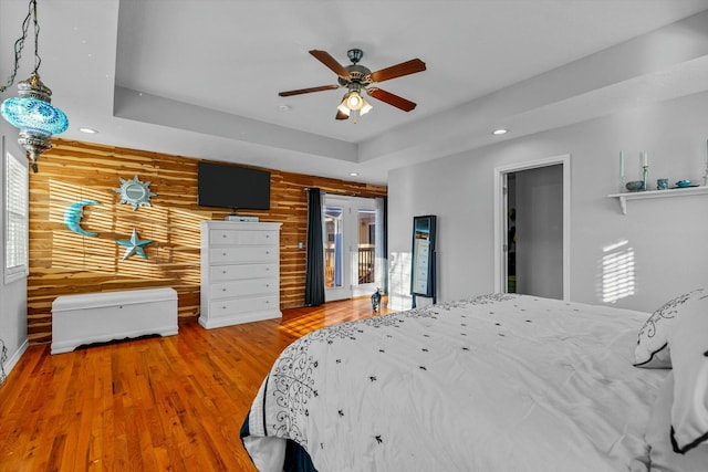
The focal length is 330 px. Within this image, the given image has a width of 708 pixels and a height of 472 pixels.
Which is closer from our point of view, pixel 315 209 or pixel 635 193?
pixel 635 193

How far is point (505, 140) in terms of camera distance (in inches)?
153

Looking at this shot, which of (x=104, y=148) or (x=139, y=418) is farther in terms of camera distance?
(x=104, y=148)

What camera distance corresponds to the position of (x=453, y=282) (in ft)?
14.5

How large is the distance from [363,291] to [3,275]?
5035 millimetres

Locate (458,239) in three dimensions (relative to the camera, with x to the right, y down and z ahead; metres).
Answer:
(1.38, 0.04, 4.38)

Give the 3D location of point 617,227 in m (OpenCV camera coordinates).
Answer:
(2.43, -0.08, 3.05)

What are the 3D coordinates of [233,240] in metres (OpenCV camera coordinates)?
(-1.65, 0.06, 4.56)

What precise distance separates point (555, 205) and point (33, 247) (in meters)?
6.26

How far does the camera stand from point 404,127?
4129mm

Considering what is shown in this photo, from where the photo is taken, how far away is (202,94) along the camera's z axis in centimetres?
323

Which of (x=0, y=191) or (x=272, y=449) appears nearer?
(x=272, y=449)

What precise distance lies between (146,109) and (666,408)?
4003mm

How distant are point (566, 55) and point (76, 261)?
536 centimetres

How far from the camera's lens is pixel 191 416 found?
2201mm

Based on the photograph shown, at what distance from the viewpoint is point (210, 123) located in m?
3.58

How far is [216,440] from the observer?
6.42 feet

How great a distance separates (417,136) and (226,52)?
2.28 metres

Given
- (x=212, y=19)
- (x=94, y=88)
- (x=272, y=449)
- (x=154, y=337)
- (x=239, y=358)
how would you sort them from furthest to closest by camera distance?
(x=154, y=337), (x=239, y=358), (x=94, y=88), (x=212, y=19), (x=272, y=449)

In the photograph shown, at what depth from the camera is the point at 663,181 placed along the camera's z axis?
2721mm

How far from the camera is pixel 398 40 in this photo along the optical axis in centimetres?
239

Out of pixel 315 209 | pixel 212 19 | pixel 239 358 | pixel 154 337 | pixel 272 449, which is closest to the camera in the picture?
pixel 272 449

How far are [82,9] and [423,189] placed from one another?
400cm
